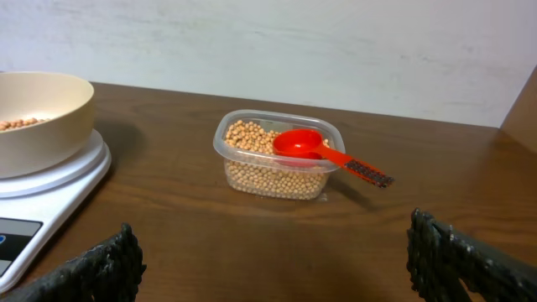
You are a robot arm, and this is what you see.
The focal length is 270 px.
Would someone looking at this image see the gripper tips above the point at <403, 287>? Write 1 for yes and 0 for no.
1.

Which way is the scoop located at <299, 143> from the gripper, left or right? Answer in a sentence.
I'd say right.

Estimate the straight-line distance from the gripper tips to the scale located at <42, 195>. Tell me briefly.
Approximately 11.7 inches.

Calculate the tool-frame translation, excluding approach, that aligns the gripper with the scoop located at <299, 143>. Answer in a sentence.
The alignment correction needed for the scoop located at <299, 143> in gripper coordinates is 1.6 inches to the right and 2.5 inches down.

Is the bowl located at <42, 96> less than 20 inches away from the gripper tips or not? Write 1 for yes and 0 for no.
1

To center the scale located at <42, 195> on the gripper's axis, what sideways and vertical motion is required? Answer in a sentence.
The gripper should go 9.2 inches to the left and 3.5 inches down.

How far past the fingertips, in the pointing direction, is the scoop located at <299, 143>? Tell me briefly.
Roughly 9.6 inches.

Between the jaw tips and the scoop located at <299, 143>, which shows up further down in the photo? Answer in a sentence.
In the photo, the jaw tips appear further down.

